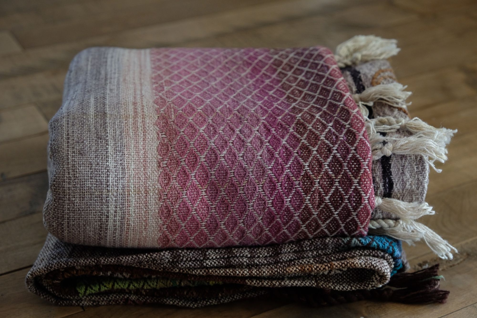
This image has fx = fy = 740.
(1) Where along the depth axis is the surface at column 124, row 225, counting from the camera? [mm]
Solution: 624 millimetres
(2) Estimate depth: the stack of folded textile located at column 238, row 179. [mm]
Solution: 630 millimetres
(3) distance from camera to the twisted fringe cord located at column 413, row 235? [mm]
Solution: 657 millimetres
